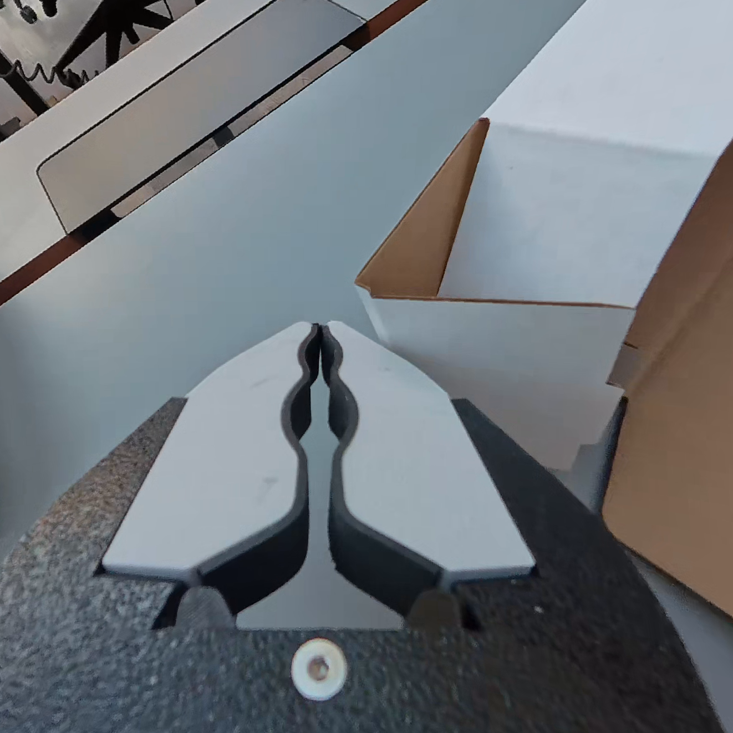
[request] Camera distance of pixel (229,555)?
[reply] 6.3 cm
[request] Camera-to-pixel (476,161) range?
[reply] 13.2 cm
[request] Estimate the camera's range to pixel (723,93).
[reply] 9.4 cm
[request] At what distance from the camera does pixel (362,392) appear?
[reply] 9.6 cm
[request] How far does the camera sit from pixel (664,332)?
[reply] 18.8 cm
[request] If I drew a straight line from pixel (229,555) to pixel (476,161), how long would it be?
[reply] 12.1 cm
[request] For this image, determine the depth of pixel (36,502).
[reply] 20.4 cm
